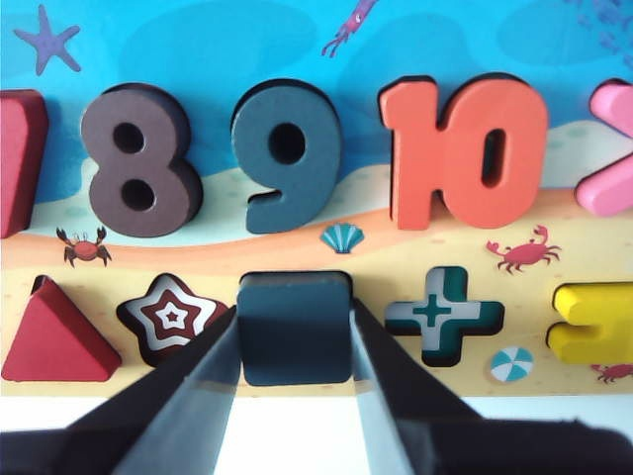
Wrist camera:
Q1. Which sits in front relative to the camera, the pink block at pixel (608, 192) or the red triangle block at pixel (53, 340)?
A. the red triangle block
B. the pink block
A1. B

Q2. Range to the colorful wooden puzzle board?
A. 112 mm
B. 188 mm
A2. A

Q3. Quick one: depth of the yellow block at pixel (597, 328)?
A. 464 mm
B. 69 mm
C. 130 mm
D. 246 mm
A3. C

